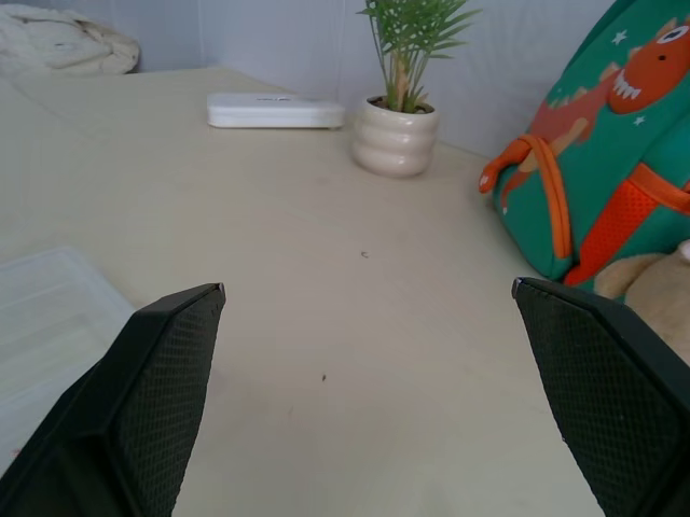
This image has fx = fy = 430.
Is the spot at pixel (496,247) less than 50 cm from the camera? yes
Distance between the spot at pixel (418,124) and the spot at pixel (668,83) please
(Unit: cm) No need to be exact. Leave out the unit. 24
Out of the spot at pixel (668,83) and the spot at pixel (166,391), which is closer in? spot at pixel (166,391)
